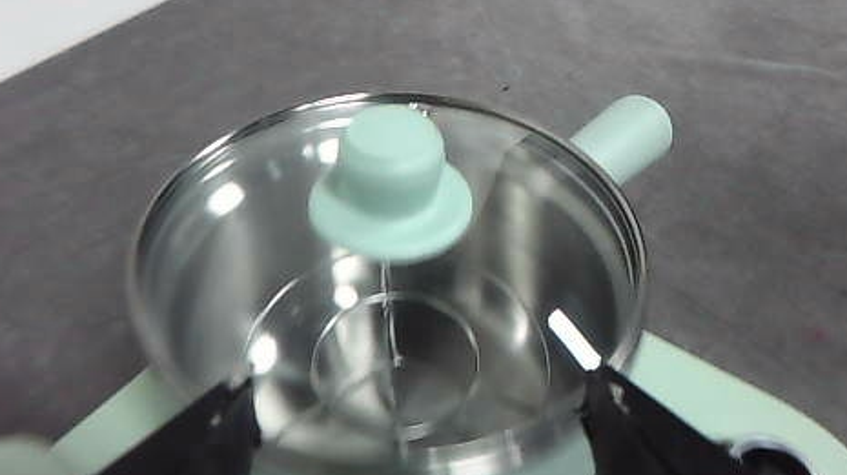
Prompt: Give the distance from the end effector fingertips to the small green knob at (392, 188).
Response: approx. 11.0 centimeters

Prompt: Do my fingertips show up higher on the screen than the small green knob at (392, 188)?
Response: no

